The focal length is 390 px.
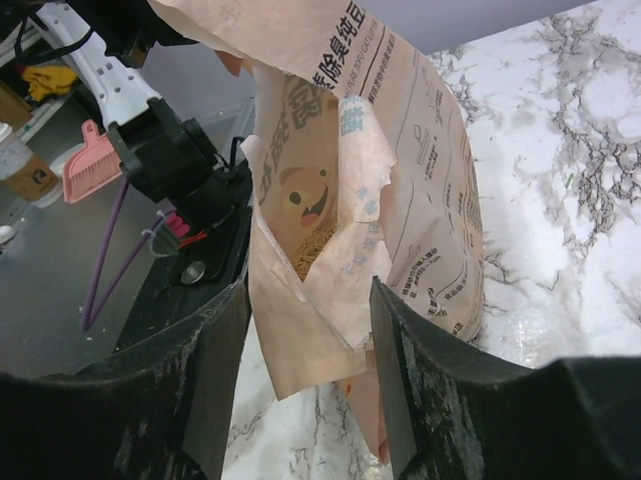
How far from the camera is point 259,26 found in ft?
0.510

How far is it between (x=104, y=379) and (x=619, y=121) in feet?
1.431

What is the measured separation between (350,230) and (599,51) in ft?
1.451

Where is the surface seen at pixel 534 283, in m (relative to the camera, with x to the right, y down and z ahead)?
(0.154, 0.030, 0.285)

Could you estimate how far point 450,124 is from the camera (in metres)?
0.263

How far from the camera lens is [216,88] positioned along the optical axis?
0.671m

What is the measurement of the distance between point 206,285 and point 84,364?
0.501 ft

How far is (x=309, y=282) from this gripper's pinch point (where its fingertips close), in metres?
0.006

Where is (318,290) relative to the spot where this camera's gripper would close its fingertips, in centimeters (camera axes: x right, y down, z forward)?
(0.4, -0.1, 0.3)

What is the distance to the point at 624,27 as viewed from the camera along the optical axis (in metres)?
0.429

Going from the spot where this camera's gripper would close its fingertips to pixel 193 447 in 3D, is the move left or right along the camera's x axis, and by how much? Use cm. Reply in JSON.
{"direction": "left", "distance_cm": 2.3}

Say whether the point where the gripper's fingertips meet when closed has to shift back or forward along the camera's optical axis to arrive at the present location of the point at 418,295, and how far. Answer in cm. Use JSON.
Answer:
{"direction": "forward", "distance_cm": 4.6}

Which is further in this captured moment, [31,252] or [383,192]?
[31,252]

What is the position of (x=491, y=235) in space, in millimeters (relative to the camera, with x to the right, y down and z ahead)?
(139, -5, 325)

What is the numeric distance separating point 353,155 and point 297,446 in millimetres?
216

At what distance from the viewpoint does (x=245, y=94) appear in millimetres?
674

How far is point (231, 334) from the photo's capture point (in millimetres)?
125

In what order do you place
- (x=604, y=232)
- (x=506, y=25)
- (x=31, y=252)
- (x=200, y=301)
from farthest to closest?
(x=31, y=252)
(x=506, y=25)
(x=200, y=301)
(x=604, y=232)

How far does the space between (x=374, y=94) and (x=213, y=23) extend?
0.084 m

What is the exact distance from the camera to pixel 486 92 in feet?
1.476

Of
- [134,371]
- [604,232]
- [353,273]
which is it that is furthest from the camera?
[604,232]

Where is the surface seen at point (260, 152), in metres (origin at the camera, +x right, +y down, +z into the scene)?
(-0.026, -0.038, 0.165)

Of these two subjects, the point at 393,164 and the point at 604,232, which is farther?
the point at 604,232

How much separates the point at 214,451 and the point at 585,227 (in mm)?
307

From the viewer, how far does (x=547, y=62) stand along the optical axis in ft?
1.447

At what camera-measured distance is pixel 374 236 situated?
0.157 metres

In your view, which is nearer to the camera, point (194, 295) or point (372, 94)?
point (372, 94)
